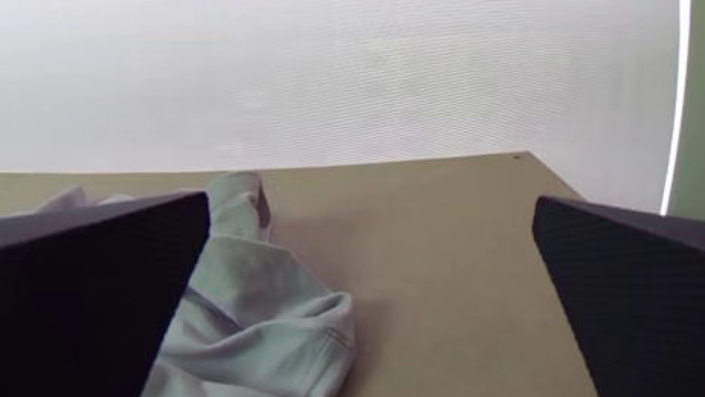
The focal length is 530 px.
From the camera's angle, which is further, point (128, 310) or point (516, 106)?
point (516, 106)

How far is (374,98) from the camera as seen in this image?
57.5cm

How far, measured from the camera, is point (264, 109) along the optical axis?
56.7cm

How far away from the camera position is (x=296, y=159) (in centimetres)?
59.0

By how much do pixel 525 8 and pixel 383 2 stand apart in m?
0.171

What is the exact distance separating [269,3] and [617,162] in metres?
0.499

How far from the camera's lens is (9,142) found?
0.555 metres

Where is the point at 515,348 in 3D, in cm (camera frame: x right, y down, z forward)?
(9.2, 9.2, 29.0)

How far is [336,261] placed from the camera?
0.393 m

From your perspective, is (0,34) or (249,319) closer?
(249,319)

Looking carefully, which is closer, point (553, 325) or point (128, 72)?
point (553, 325)

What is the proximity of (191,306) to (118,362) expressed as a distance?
0.244 meters

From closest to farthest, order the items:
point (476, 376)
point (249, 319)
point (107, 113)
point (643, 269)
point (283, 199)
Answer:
point (643, 269), point (476, 376), point (249, 319), point (283, 199), point (107, 113)

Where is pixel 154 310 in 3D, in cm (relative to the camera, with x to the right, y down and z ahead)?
(-3.5, 2.1, 8.8)

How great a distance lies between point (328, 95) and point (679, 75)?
19.59 inches

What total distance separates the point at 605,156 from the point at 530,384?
48.2cm

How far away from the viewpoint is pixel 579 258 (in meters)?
0.090

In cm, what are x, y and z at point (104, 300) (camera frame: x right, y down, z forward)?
(-3.7, 1.7, 7.3)

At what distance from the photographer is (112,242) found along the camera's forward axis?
0.246 ft

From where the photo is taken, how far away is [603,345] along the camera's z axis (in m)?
0.083

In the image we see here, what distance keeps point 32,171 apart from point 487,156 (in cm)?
54.5

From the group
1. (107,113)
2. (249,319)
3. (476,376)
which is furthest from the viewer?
(107,113)

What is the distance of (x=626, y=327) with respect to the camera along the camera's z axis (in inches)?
2.95
